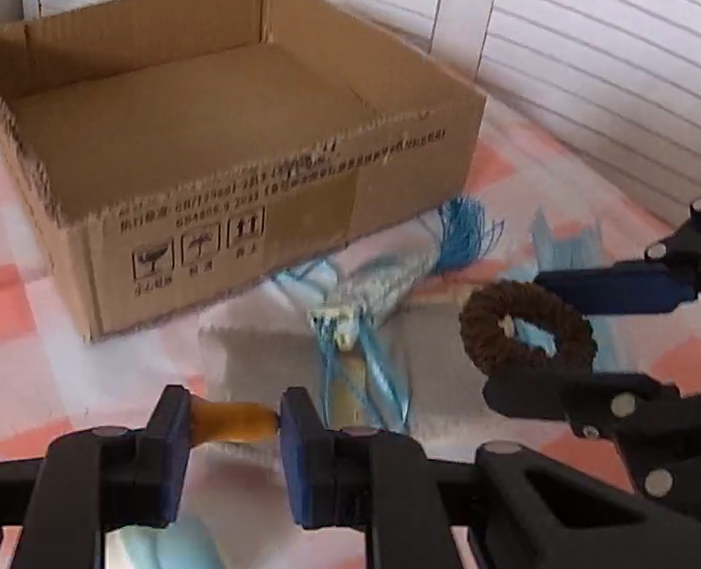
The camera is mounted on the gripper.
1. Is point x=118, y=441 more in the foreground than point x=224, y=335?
Yes
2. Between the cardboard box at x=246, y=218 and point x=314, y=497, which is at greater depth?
The cardboard box at x=246, y=218
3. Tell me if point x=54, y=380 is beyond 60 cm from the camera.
No
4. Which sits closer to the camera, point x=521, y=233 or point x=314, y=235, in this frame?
Point x=314, y=235
